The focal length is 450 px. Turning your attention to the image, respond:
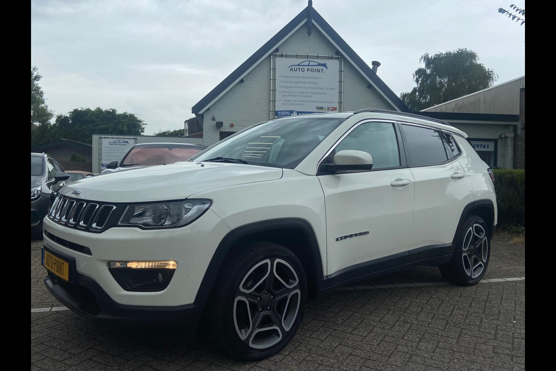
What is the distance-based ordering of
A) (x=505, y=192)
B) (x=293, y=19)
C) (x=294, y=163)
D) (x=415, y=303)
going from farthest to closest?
(x=293, y=19) > (x=505, y=192) > (x=415, y=303) > (x=294, y=163)

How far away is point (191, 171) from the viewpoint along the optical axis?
10.3 ft

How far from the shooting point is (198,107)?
17.4m

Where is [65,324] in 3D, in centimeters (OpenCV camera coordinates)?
(-169, 110, 361)

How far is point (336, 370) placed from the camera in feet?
9.48

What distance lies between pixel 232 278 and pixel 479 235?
10.9ft

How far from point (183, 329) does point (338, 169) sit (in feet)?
5.20

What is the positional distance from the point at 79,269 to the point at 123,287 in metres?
0.32

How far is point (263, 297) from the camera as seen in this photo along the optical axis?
298 cm

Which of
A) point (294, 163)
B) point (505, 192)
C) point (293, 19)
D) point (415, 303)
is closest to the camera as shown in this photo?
point (294, 163)

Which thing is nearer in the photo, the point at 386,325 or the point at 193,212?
the point at 193,212

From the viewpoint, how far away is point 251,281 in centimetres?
296

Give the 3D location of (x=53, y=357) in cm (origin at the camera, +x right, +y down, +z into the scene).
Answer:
(-149, 114, 301)

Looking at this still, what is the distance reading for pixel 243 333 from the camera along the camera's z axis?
9.50 feet

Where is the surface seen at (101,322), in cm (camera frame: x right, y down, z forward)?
(-102, 80, 264)

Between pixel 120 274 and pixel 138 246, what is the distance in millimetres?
206

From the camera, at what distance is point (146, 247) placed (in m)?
2.56

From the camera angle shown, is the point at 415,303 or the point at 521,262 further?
the point at 521,262

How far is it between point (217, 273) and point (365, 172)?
1593 millimetres

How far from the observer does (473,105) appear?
24031mm

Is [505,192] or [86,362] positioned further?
[505,192]

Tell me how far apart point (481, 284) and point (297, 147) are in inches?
114

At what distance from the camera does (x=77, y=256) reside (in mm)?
2730
